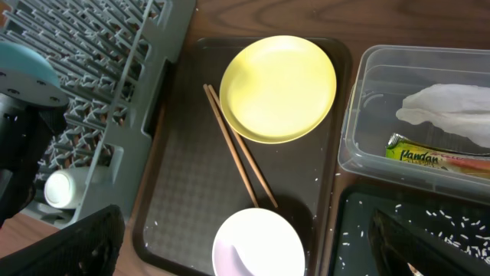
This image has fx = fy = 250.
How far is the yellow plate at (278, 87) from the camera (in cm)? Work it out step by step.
Actual size: about 18.4 cm
Edges: (220, 89), (335, 89)
Apparent size = 335 - 220 = 115 px
Depth = focal length * actual size / apparent size = 250 * 18.4 / 115 = 40.0 cm
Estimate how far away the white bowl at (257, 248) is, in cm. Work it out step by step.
Actual size: about 11.3 cm
Edges: (213, 242), (300, 242)
Apparent size = 300 - 213 = 87 px
Depth = focal length * actual size / apparent size = 250 * 11.3 / 87 = 32.5 cm
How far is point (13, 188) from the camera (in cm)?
20.3
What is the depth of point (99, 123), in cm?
48.4
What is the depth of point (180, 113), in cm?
45.8
